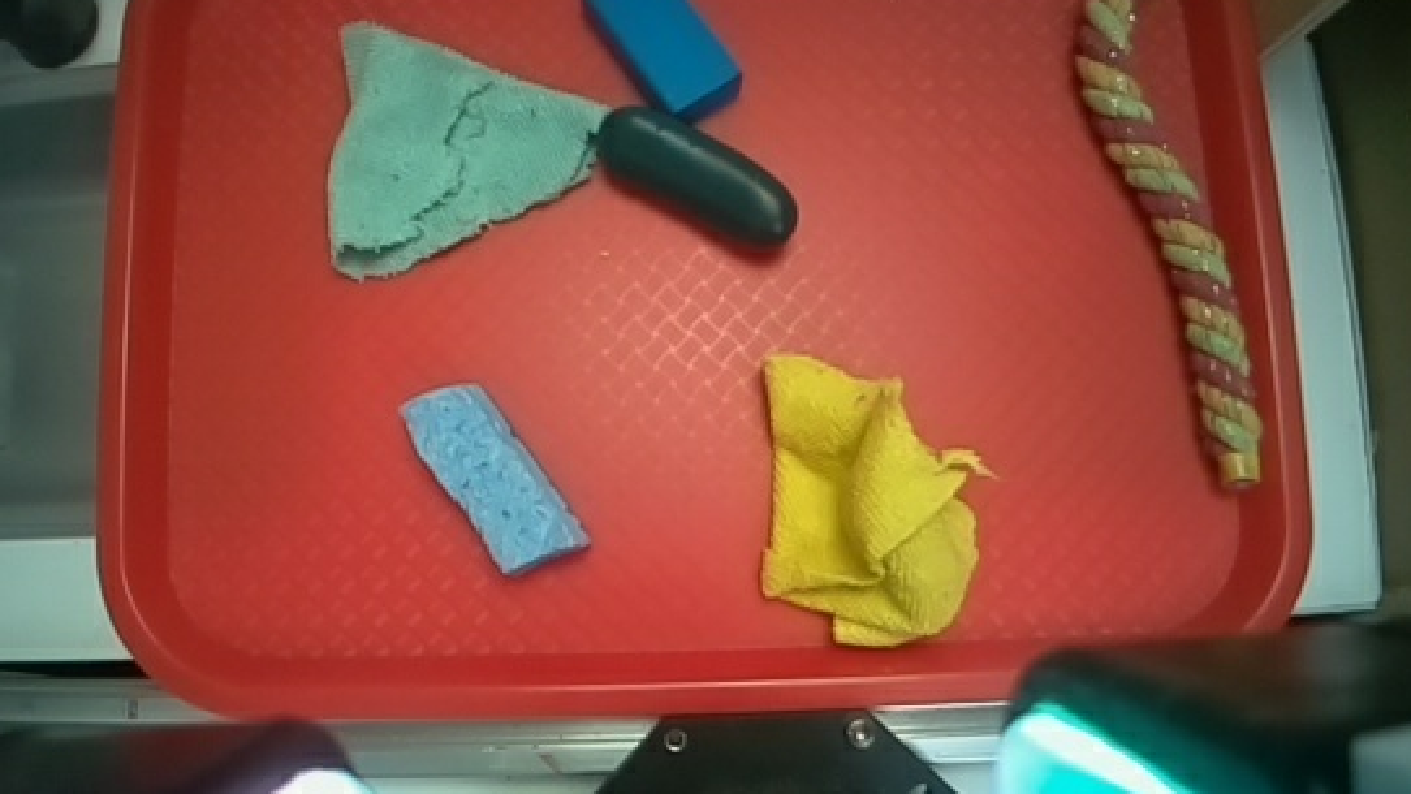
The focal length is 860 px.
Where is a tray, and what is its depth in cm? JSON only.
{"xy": [219, 620], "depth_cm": 29.2}
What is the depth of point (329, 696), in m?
0.28
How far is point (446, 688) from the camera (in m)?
0.28
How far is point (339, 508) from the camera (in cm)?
29.5
